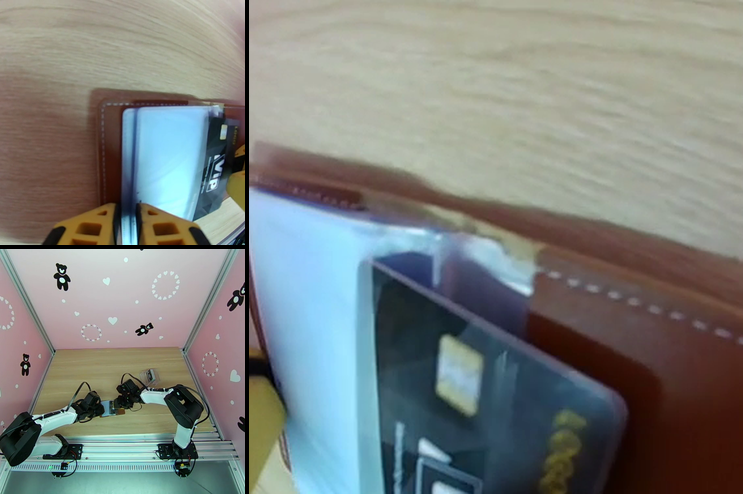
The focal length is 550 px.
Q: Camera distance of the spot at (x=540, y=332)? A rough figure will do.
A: 3 inches or so.
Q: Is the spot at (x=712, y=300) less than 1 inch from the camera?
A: nope
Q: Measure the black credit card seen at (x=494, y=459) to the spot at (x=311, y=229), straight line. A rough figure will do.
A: Around 2 inches, point to point.
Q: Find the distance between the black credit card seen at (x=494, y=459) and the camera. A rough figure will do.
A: Roughly 3 inches from the viewpoint.
